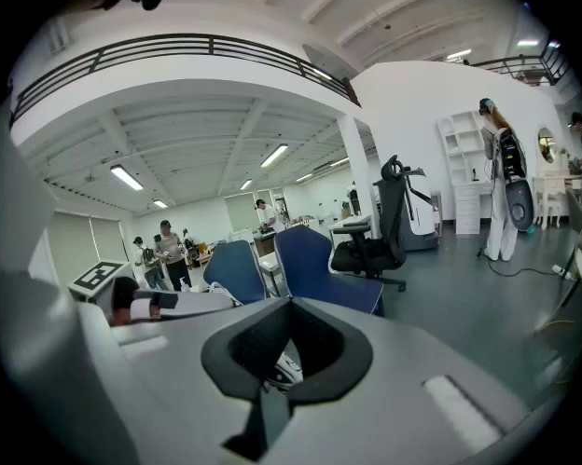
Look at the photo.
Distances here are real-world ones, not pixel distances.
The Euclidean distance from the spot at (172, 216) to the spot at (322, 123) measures 6.0 m.
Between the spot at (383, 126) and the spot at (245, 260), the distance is 3.4 m.
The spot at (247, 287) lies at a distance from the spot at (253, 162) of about 4.0 m.
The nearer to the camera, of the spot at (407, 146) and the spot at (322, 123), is the spot at (407, 146).
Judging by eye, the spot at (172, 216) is 4.6 m from the camera.
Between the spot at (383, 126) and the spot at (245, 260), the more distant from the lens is the spot at (383, 126).
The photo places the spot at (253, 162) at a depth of 3.9 m.
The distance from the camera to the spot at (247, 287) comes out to 0.8 m.
